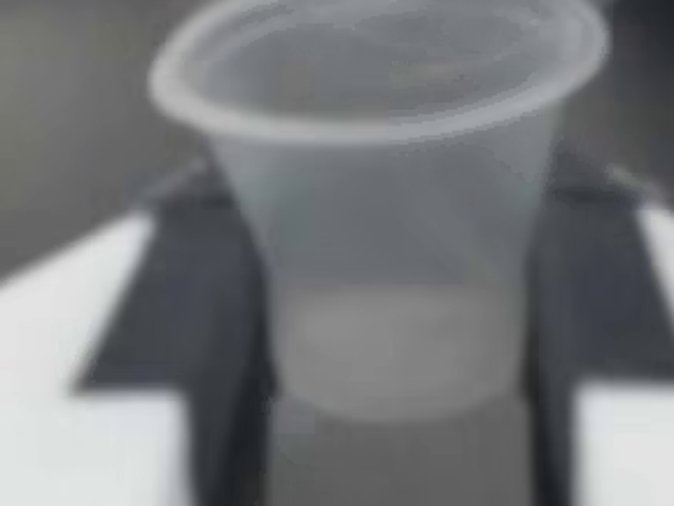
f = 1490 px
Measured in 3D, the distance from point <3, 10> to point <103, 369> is 562 mm.
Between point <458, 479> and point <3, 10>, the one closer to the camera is point <458, 479>.
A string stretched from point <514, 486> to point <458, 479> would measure 13 mm.
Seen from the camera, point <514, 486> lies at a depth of 315 mm.
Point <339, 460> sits 335 mm from the camera.
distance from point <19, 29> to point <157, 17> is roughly 63 mm
